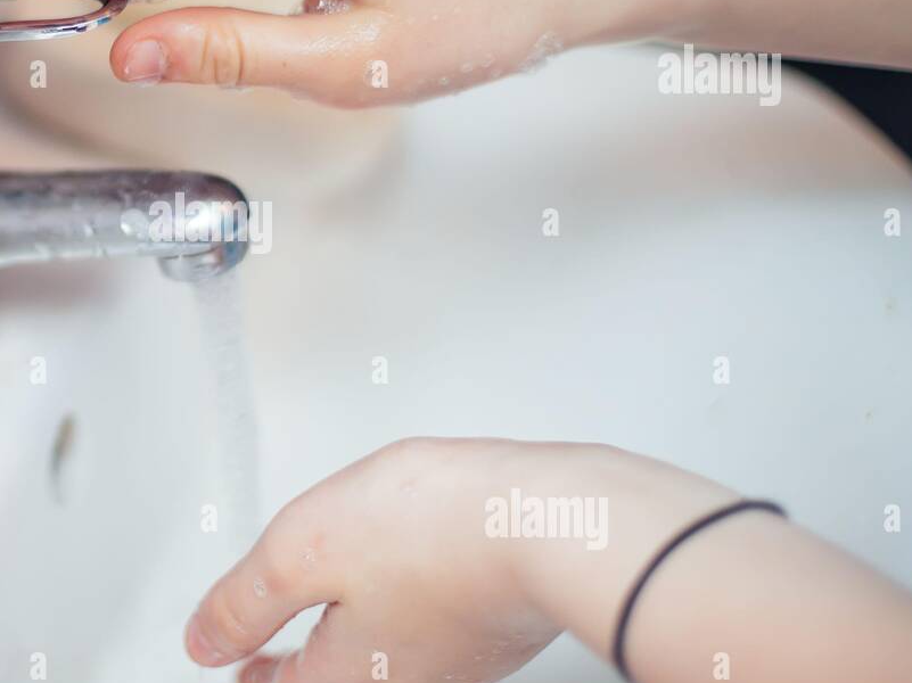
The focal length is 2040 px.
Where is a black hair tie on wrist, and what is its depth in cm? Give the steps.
Position in the image: (664, 556)
Edges: (611, 664), (738, 500)
Size in pixels = √((738 − 611)² + (664 − 500)²) = 207 px
True size ≈ 4.3 cm
Depth = focal length × true size / size in pixels = 2040 × 4.3 / 207 = 42.4 cm
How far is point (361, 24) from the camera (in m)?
0.50
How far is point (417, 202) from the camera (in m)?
0.65
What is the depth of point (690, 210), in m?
0.63
